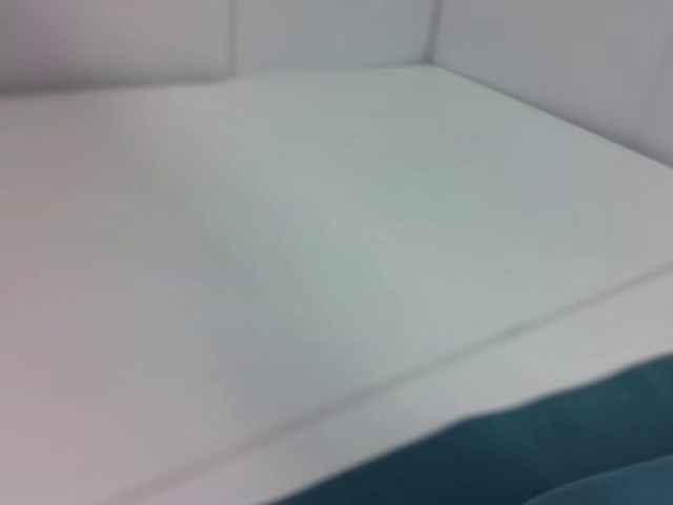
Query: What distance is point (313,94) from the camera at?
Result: The camera is 88 centimeters from point (313,94).
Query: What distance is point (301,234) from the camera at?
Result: The camera is 55 centimeters from point (301,234).
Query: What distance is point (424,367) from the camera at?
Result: The camera is 42 centimeters from point (424,367).
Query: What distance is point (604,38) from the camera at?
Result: The camera is 84 centimeters from point (604,38).
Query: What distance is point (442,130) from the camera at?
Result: The camera is 82 centimeters from point (442,130).
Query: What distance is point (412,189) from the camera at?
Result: The camera is 65 centimeters from point (412,189).
